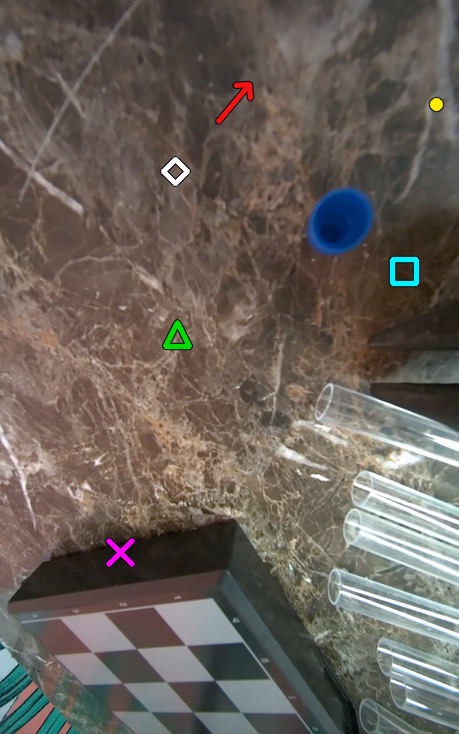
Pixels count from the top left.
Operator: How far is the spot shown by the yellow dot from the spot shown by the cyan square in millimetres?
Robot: 46
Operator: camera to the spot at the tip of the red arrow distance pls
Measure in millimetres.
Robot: 79
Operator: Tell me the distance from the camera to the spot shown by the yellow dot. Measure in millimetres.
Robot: 75
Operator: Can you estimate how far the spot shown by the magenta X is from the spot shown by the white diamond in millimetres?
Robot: 195
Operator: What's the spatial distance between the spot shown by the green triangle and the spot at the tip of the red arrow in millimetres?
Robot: 84
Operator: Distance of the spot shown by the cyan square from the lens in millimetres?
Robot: 90
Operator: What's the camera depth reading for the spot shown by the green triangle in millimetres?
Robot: 111
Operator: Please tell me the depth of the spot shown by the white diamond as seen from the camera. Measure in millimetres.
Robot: 90
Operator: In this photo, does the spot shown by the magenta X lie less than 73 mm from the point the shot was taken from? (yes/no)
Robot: no
